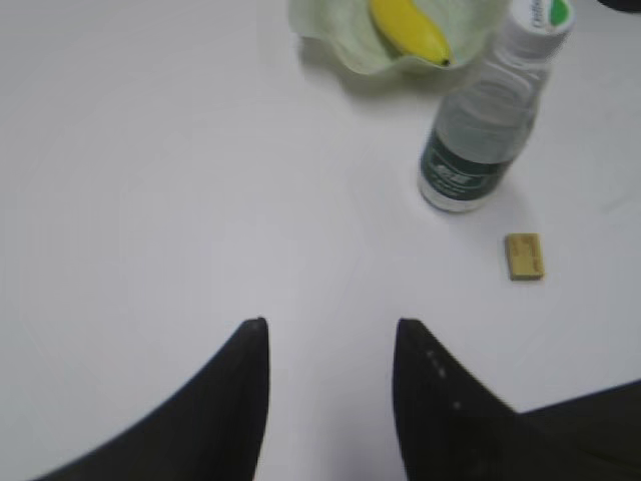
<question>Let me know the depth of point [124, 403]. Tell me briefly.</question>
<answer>Depth: 313 millimetres.</answer>
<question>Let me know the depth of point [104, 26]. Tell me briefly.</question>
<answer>Depth: 471 millimetres.</answer>
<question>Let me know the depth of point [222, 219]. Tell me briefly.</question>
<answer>Depth: 368 millimetres.</answer>
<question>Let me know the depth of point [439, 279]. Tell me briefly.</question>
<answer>Depth: 340 millimetres.</answer>
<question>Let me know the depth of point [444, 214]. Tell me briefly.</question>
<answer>Depth: 362 millimetres.</answer>
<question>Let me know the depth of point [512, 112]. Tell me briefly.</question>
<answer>Depth: 250 millimetres.</answer>
